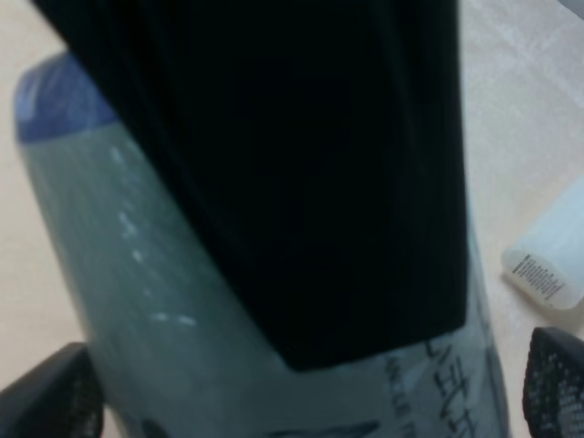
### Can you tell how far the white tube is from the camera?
Roughly 0.313 m

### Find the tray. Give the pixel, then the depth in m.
I can't tell, because I don't see any tray.

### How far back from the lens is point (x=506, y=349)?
Roughly 0.340 m

